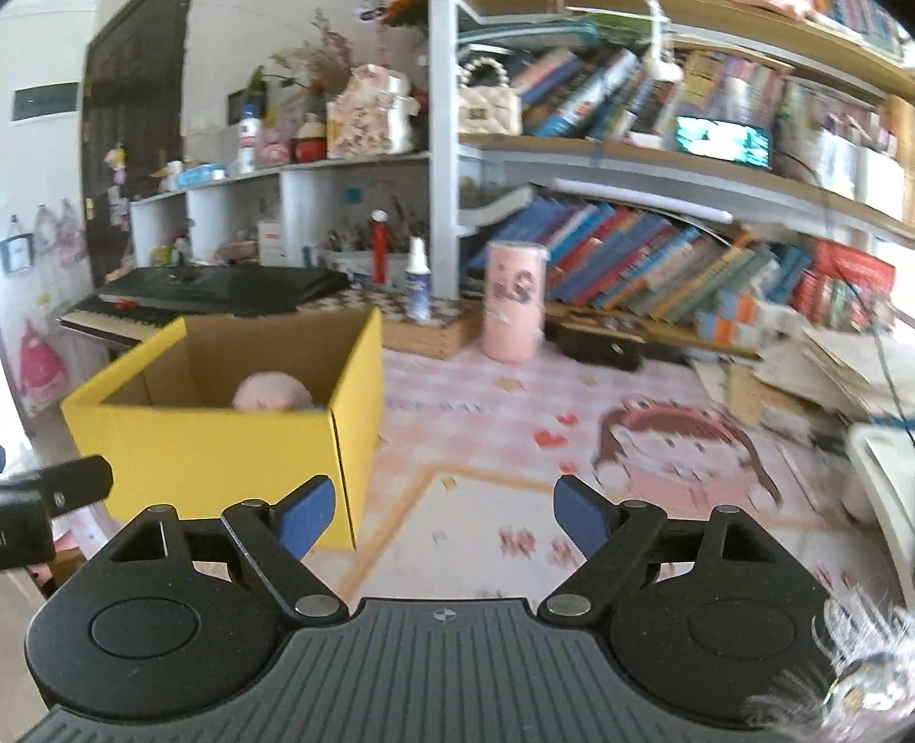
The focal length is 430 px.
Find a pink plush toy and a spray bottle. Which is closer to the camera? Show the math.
Pink plush toy: at (265, 390), depth ≈ 33.1 cm
Spray bottle: at (417, 269), depth ≈ 59.2 cm
Comparison: 33.1 < 59.2
Closer: pink plush toy
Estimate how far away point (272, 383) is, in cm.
33.9
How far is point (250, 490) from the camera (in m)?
0.259
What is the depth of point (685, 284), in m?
0.633
